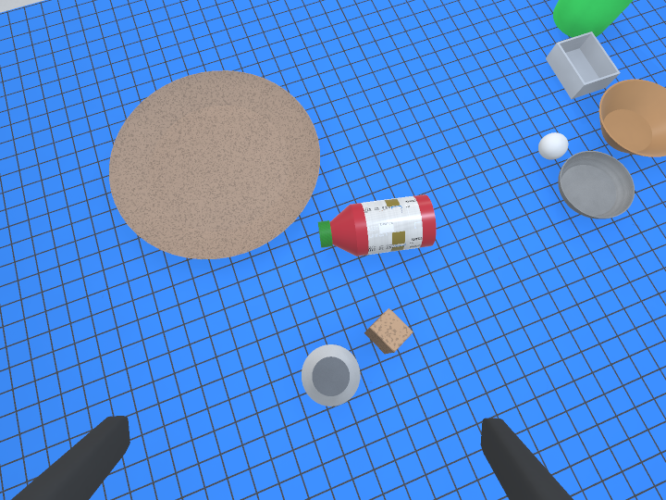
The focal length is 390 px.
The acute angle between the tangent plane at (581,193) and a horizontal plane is 0 degrees.
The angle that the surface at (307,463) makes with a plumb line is 90 degrees.
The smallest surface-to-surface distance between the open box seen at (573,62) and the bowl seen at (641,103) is 0.6 inches.
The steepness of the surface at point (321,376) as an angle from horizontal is 0 degrees.
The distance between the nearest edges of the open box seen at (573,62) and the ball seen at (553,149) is 3.1 inches.
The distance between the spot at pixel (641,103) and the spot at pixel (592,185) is 5.5 inches.
